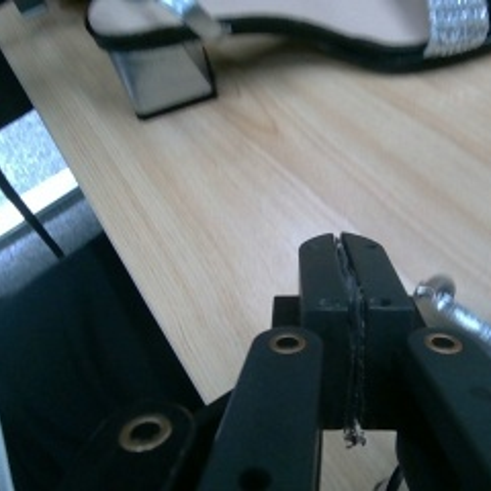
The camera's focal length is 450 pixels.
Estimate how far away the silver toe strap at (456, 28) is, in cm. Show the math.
True size ≈ 2.9 cm
Opposite edges: (430, 28), (487, 28)
Size in the image = 487 - 430 = 57 px
Depth = focal length * true size / size in the image = 450 * 2.9 / 57 = 22.9 cm
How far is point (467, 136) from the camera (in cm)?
21.1
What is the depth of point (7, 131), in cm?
131.4
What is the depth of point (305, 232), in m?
0.196
